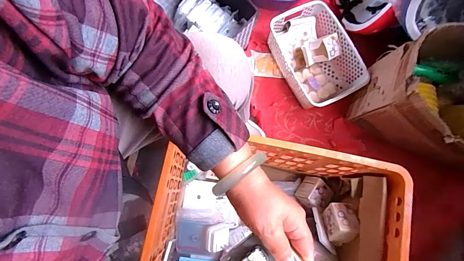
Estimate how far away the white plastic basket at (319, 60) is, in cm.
83.1
